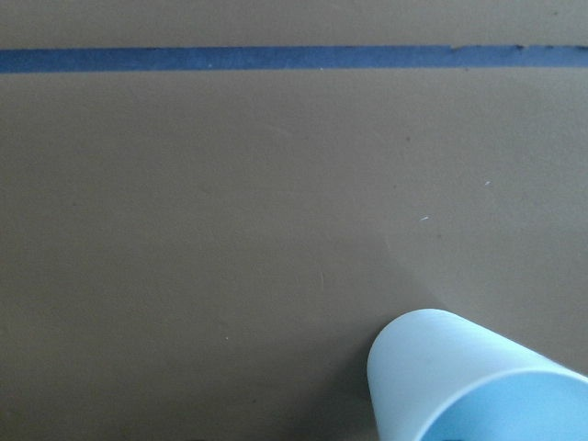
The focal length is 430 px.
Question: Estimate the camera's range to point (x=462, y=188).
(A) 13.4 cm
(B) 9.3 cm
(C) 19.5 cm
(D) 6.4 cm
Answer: (C)

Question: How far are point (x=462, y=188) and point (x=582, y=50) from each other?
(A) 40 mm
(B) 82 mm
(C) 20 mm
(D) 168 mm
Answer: (B)

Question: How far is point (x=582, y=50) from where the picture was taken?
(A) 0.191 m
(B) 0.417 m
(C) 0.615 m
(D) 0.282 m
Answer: (A)

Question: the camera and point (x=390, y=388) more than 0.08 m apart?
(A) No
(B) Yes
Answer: (B)

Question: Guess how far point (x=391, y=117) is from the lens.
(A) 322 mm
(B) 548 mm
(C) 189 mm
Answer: (C)

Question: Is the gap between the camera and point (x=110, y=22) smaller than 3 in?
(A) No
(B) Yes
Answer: (A)

